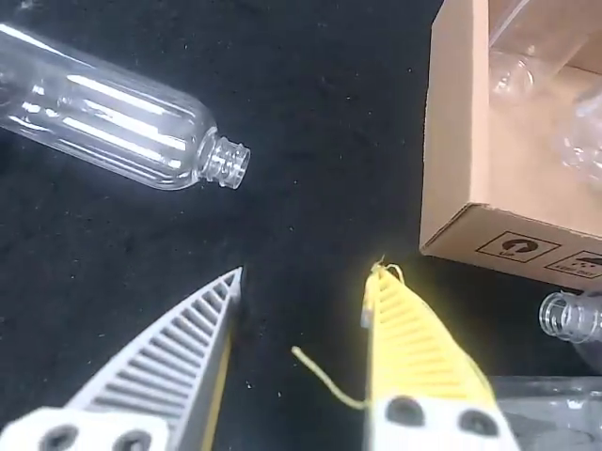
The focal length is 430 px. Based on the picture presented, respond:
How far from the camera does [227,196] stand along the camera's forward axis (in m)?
0.203

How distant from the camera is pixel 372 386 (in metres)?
0.088

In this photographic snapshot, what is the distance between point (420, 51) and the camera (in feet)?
0.865

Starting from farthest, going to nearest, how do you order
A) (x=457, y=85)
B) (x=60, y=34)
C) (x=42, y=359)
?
1. (x=60, y=34)
2. (x=457, y=85)
3. (x=42, y=359)

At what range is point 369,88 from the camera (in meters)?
0.245

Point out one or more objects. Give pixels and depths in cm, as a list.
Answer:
- box (469, 160): 16.5 cm
- uncapped bottle (113, 117): 18.2 cm

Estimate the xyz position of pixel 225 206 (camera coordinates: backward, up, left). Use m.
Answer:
(-0.201, 0.006, 0.031)

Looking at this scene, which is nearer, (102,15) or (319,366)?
(319,366)

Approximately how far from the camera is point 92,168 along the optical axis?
20.1 centimetres

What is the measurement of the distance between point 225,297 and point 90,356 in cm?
8.1

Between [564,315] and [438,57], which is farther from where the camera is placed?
[438,57]

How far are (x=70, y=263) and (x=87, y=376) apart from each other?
0.047 meters

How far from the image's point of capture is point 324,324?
0.600 feet

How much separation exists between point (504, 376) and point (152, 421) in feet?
0.519

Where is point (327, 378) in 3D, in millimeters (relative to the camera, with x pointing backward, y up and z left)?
(-173, -64, -15)

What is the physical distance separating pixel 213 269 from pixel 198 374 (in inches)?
3.83

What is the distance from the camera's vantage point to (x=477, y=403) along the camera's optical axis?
8.1cm

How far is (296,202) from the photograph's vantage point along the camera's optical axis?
20.7 cm
